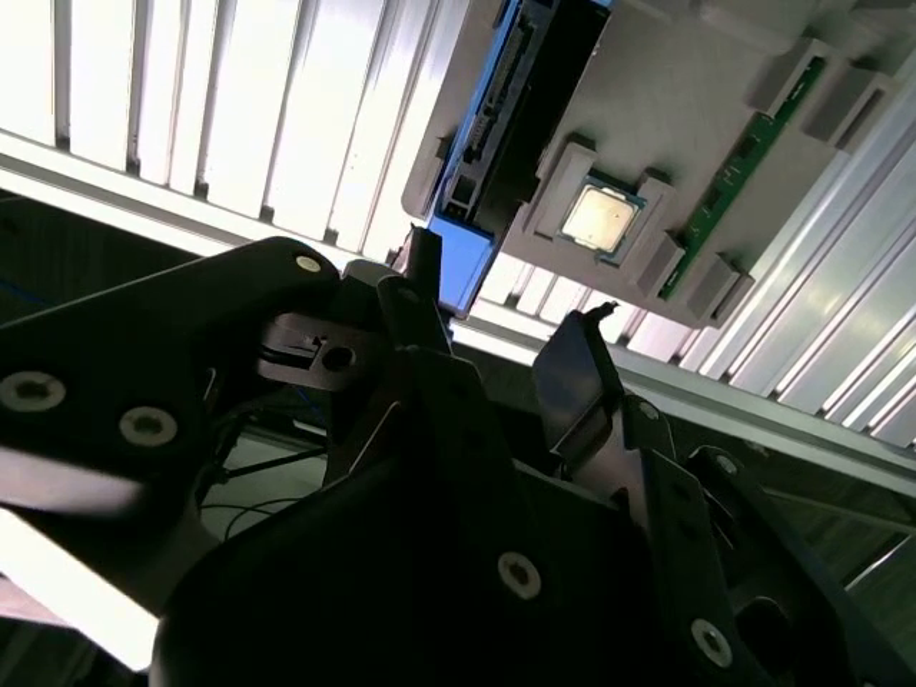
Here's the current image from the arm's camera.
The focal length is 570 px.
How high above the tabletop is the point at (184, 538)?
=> Around 277 millimeters.
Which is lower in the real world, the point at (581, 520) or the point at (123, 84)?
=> The point at (123, 84).
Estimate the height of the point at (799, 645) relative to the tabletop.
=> Around 268 millimeters.
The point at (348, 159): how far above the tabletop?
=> Around 0 millimeters.
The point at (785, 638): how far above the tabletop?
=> Around 266 millimeters.
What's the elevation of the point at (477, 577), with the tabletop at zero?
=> Around 281 millimeters.
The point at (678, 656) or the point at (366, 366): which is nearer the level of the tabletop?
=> The point at (366, 366).
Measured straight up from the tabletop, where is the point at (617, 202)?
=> Around 18 millimeters.
